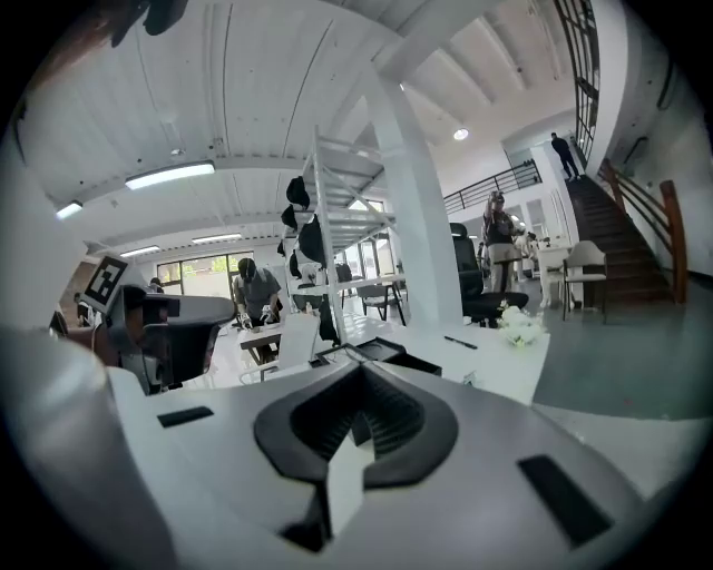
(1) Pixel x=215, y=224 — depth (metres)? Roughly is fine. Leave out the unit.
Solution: 2.9
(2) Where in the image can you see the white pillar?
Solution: x=429, y=256
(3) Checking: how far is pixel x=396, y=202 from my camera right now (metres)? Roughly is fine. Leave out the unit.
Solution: 0.9
